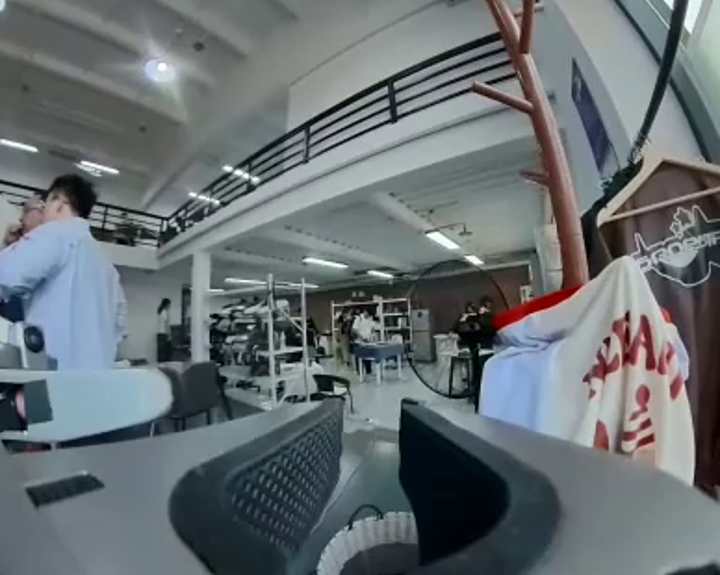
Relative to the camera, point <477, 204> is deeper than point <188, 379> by 1.7 m.
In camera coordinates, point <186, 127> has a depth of 5.5 m.
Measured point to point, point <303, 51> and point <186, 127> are 3.8 m apart.
